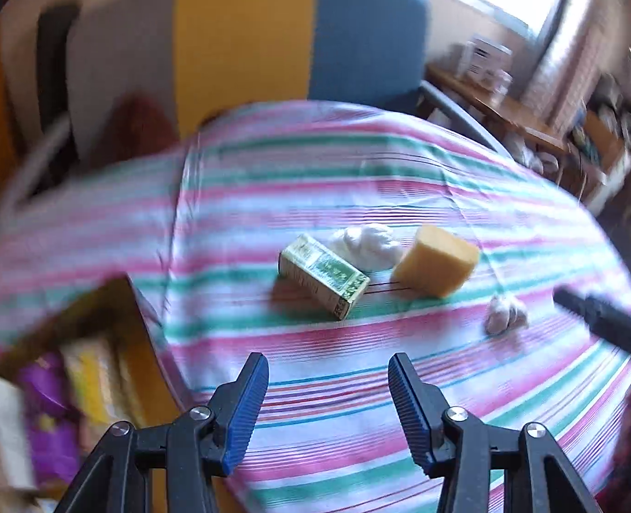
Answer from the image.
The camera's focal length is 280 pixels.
[request] Is the point at <151, 196> or the point at <238, 78> the nearer one?
[reply] The point at <151, 196>
[request] What's the spatial distance between the point at <170, 114> and the point at <196, 285>? I need it in centimetres.
[reply] 68.4 cm
[request] What's the distance from my viewpoint to the point at <170, 114>? I need it in centimetres.
[reply] 66.7 cm
